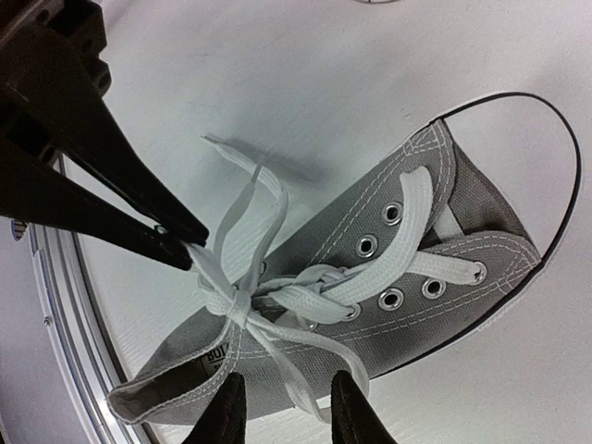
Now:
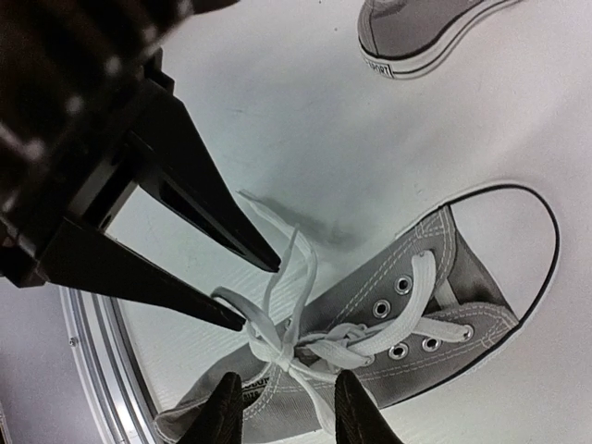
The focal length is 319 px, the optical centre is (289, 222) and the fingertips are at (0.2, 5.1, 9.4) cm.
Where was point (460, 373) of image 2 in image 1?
[471, 328]
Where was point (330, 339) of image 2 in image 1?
[299, 283]
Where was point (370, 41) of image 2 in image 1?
out of view
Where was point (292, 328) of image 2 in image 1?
[250, 272]
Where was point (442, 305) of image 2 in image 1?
[443, 237]
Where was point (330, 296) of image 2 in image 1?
[302, 234]
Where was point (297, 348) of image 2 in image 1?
[256, 297]
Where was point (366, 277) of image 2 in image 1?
[346, 208]
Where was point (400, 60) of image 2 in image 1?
out of view
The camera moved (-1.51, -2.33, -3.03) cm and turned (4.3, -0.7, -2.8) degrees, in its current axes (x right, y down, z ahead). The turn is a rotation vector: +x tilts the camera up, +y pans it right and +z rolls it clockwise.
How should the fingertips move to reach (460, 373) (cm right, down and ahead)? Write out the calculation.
In image 1: (471, 328)
Lens distortion: too large to triangulate
Depth ≈ 13.8 cm
Right of the camera ≈ 8.9 cm
Down from the camera ≈ 7.9 cm
From the fingertips = (right, down, depth) - fingertips = (8.9, 7.9, 13.8) - (0.2, 5.1, 9.4) = (8.7, 2.8, 4.4) cm
Would the fingertips close on that exact spot? no
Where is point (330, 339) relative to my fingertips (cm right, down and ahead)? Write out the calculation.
In image 1: (299, 283)
Lens distortion: small
Without the rotation = (299, 283) rotated by (-4.3, 0.7, 2.8) degrees = (299, 309)
Parallax in x = 299 - 330 = -31 px
Pixels from centre = 299 - 289 = 10 px
Depth = (focal length * move right - pixels from centre * move ahead) / parallax = (319 * (-1.51) - 10 * (-3.03)) / (-31) = (-481.69 - (-30.3)) / (-31) = -451.39 / (-31) = 14.6 cm
Right of the camera ≈ 2.0 cm
Down from the camera ≈ 5.6 cm
From the fingertips = (right, down, depth) - fingertips = (2.0, 5.6, 14.6) - (0.2, 5.1, 9.4) = (1.8, 0.5, 5.2) cm
Would the fingertips close on that exact spot? no
